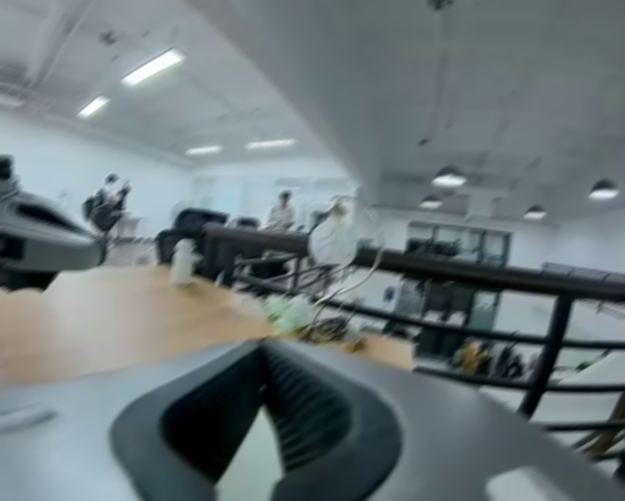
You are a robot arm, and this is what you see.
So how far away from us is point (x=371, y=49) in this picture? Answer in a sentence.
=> The estimated depth of point (x=371, y=49) from the camera is 2.34 metres.
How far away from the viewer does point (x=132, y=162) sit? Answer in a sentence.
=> Point (x=132, y=162) lies at roughly 4.95 metres from the camera.
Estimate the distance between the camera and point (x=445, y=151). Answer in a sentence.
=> Seen from the camera, point (x=445, y=151) lies at a depth of 4.91 metres.
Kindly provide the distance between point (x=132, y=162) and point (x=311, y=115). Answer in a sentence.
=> Measured point to point, point (x=132, y=162) and point (x=311, y=115) are 5.71 metres apart.
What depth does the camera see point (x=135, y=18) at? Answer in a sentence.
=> Looking through the camera, point (x=135, y=18) is about 1.71 metres away.
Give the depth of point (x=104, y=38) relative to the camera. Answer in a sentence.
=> The depth of point (x=104, y=38) is 1.29 metres.
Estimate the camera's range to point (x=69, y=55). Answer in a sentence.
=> The camera is separated from point (x=69, y=55) by 1.91 metres.
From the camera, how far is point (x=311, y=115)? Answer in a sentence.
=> The camera's distance to point (x=311, y=115) comes out to 2.10 metres.
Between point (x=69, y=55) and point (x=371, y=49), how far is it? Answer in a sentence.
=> Point (x=371, y=49) and point (x=69, y=55) are 5.03 metres apart.
